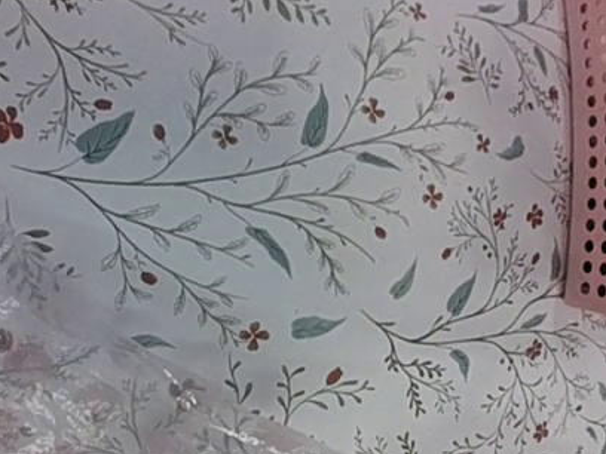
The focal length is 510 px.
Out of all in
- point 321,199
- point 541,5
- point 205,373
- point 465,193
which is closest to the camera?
point 205,373

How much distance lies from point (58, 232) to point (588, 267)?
34.1cm

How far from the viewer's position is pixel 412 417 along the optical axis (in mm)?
298

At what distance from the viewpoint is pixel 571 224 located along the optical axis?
34.7 centimetres

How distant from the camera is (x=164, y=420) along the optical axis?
0.791 ft

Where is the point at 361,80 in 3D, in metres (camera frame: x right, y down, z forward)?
(0.034, -0.082, 0.278)

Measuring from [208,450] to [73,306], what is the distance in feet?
0.346

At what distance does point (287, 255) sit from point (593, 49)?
10.73 inches

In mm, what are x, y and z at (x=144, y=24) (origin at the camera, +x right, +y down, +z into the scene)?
(-78, -103, 232)

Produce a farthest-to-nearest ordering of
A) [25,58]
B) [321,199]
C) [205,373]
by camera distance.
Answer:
[321,199] > [205,373] > [25,58]

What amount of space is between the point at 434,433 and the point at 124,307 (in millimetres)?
211

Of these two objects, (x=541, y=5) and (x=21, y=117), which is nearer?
(x=21, y=117)

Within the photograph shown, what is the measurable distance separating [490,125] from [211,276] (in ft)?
0.667

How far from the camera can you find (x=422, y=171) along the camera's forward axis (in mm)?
294

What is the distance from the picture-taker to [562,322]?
34.9 centimetres

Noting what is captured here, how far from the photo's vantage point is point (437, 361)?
0.303 meters

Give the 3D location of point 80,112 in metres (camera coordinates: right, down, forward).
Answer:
(-0.105, -0.056, 0.222)

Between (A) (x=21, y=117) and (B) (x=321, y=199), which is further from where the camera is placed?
(B) (x=321, y=199)

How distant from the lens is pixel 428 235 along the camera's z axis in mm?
297

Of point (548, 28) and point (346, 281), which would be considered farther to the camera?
point (548, 28)

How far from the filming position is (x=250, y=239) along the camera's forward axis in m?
0.256

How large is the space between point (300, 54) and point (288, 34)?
0.041 feet

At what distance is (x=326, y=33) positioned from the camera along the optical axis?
0.269 metres
